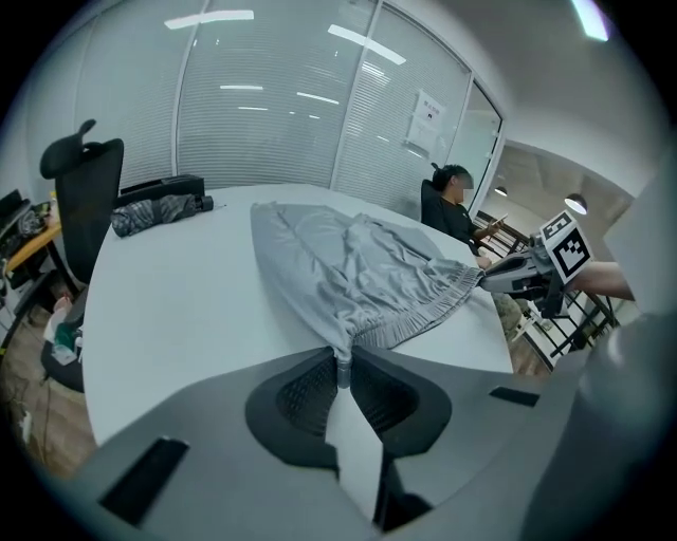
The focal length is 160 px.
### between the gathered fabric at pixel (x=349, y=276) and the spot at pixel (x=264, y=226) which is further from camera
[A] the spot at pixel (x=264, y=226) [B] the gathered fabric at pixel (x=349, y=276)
[A] the spot at pixel (x=264, y=226)

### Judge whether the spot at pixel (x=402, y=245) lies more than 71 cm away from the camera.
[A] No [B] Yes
[A] No

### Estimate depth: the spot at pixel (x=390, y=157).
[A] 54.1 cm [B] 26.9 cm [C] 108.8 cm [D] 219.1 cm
[C] 108.8 cm

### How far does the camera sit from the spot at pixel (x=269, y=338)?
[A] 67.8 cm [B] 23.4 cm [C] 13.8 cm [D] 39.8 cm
[C] 13.8 cm

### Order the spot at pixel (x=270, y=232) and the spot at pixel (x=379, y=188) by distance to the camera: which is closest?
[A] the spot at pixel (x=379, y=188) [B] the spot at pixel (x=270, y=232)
[B] the spot at pixel (x=270, y=232)

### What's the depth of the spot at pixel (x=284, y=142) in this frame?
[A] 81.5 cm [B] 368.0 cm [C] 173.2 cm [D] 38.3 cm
[A] 81.5 cm

